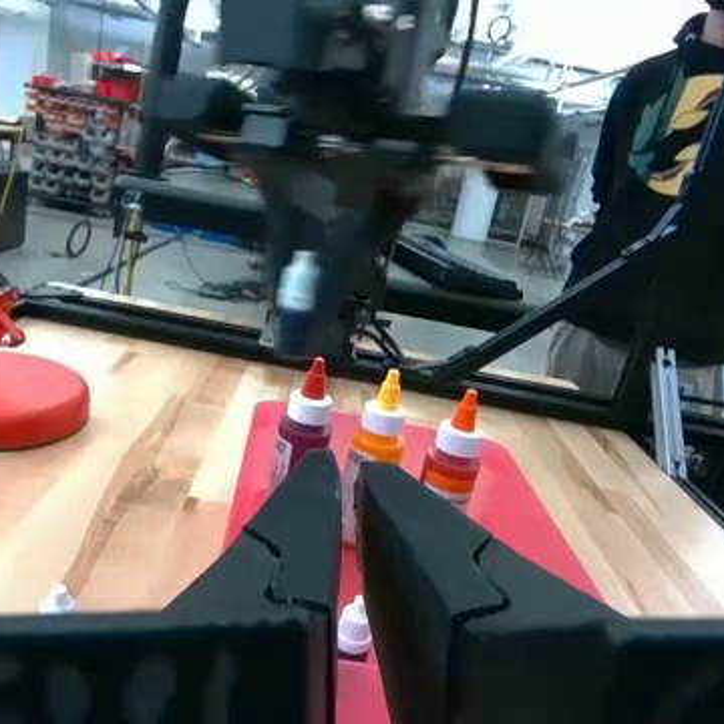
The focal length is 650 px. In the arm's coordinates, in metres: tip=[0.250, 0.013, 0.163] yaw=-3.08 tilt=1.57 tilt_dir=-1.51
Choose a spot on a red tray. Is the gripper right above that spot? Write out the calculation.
Red tray: pixel (505, 509)
Where the gripper would land: below the image
Offset right in the image: about 0.178 m
Offset up in the image: about 0.320 m
Image right, in the arm's axes = (cos(yaw), sin(yaw)) = (cos(-3.08), sin(-3.08)) = (-0.998, -0.062)
Image up, in the arm's axes = (-sin(yaw), cos(yaw)) = (0.062, -0.998)
Move = offset right * image right + offset up * image up = 0.178 * (-0.998, -0.062) + 0.320 * (0.062, -0.998) = (-0.158, -0.330) m
Target = tip + move = (0.250, 0.013) + (-0.158, -0.330) = (0.092, -0.317) m
Length of the move = sqrt((-0.158)^2 + (-0.330)^2) = 0.366 m
Lined up (within 0.02 m)? 0.366 >= 0.02, so no
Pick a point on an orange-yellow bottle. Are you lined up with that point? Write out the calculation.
Orange-yellow bottle: pixel (377, 439)
Where the gripper would land: below the image
Offset right in the image: about 0.064 m
Offset up in the image: about 0.285 m
Image right, in the arm's axes = (cos(yaw), sin(yaw)) = (cos(-3.08), sin(-3.08)) = (-0.998, -0.062)
Image up, in the arm's axes = (-sin(yaw), cos(yaw)) = (0.062, -0.998)
Move = offset right * image right + offset up * image up = 0.064 * (-0.998, -0.062) + 0.285 * (0.062, -0.998) = (-0.046, -0.288) m
Target = tip + move = (0.250, 0.013) + (-0.046, -0.288) = (0.204, -0.275) m
Length of the move = sqrt((-0.046)^2 + (-0.288)^2) = 0.292 m
Lined up (within 0.02 m)? 0.292 >= 0.02, so no
